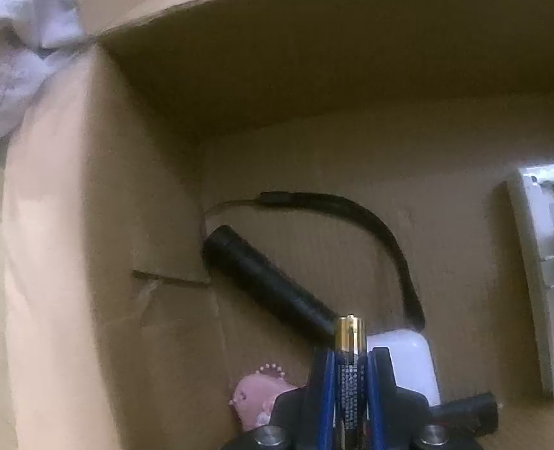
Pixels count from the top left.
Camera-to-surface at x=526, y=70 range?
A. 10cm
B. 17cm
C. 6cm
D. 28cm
B. 17cm
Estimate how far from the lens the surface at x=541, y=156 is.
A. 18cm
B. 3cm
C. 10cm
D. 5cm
A. 18cm
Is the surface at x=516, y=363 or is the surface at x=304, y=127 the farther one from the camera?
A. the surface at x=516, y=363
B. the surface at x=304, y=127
B. the surface at x=304, y=127
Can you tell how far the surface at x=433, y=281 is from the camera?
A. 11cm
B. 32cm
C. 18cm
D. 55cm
C. 18cm
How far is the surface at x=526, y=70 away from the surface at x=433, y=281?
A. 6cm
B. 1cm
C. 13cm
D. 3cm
C. 13cm
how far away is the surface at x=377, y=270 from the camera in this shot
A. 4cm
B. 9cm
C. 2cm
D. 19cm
D. 19cm
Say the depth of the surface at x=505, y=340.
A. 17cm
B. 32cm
A. 17cm
